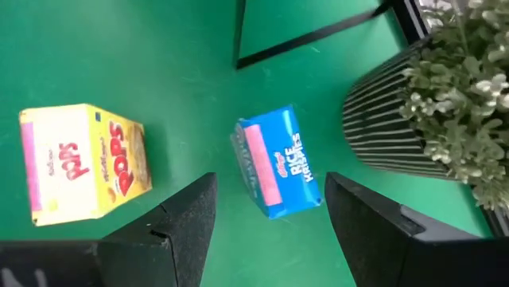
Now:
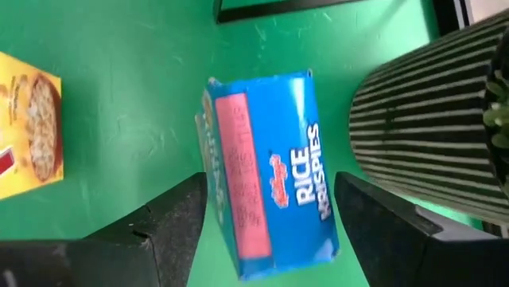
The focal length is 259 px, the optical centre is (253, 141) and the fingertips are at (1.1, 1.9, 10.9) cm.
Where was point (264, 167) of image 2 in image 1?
[272, 158]
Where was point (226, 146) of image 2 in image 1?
[252, 151]
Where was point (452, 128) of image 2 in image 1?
[398, 120]
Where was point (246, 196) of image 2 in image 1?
[265, 173]
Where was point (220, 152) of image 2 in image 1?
[250, 155]
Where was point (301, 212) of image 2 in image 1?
[295, 178]
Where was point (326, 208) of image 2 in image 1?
[309, 176]
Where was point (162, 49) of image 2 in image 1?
[201, 94]
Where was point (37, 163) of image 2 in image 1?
[141, 178]
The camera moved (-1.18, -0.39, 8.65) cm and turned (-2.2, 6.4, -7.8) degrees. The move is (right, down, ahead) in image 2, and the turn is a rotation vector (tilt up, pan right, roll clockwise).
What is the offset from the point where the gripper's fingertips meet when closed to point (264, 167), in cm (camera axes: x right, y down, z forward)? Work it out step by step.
Same point in image 1: (272, 158)
Lens distortion: small
Corrected for the turn = (272, 158) rotated by (2.2, -6.4, 7.8) degrees = (241, 148)
Parallax in x = 241 - 264 = -23 px
Pixels from centre = 241 - 253 = -12 px
Depth = (focal length × move right - pixels from centre × move ahead) / parallax = (259 × (-1.18) - (-12) × 8.65) / (-23) = (-305.62 - (-103.8)) / (-23) = -201.82 / (-23) = 8.8 cm
Right of the camera = (x - centre x) × depth / focal length = (264 - 253) × 8.8 / 259 = 0.4 cm
Down from the camera = (y - centre y) × depth / focal length = (167 - 141) × 8.8 / 259 = 0.9 cm
From the fingertips = (right, down, depth) - fingertips = (0.4, 0.9, 8.8) - (1.1, 1.9, 10.9) = (-0.7, -1.0, -2.1) cm
Between the fingers? maybe
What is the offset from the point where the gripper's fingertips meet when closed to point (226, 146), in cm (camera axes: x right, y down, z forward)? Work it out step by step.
Same point in image 1: (252, 151)
Lens distortion: small
Corrected for the turn = (252, 151) rotated by (2.2, -6.4, 7.8) degrees = (222, 139)
Parallax in y = 139 - 146 = -7 px, too small to triangulate
Depth ≈ 9.0 cm
Right of the camera = (x - centre x) × depth / focal length = (226 - 253) × 9.0 / 259 = -0.9 cm
Down from the camera = (y - centre y) × depth / focal length = (146 - 141) × 9.0 / 259 = 0.2 cm
From the fingertips = (right, down, depth) - fingertips = (-0.9, 0.2, 9.0) - (1.1, 1.9, 10.9) = (-2.0, -1.7, -1.9) cm
Between the fingers? no
